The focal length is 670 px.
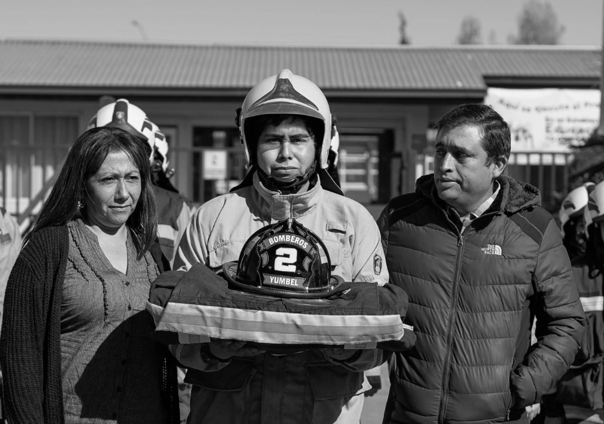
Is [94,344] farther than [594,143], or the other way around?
[594,143]

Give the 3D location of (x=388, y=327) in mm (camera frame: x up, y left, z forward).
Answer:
(-391, -292, 2287)

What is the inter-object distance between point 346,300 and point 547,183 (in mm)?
10231

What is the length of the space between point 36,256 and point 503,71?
13.6 metres

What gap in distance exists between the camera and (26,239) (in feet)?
9.75

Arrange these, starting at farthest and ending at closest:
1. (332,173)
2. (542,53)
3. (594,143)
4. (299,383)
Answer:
(542,53) > (594,143) > (332,173) > (299,383)

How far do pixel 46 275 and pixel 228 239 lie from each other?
80 cm

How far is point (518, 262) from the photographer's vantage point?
2990mm

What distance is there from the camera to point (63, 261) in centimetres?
284

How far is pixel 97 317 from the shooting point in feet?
9.37

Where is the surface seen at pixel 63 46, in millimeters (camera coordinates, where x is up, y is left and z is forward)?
(3934, 5658, 16016)

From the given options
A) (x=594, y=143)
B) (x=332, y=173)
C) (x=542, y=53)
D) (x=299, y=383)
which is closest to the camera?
(x=299, y=383)

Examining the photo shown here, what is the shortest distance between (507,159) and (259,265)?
4.93ft

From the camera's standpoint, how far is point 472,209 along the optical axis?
3.15 m

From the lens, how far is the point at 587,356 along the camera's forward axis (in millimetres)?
4578

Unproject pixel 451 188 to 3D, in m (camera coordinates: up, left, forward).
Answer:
(0.10, -0.68, 3.07)

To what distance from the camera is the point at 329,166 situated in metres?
4.21

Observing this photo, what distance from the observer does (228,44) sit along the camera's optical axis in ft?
54.2

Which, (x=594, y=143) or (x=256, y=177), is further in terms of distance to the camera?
(x=594, y=143)

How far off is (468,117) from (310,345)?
139 cm

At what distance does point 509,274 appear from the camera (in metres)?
2.98

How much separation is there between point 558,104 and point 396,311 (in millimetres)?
13188
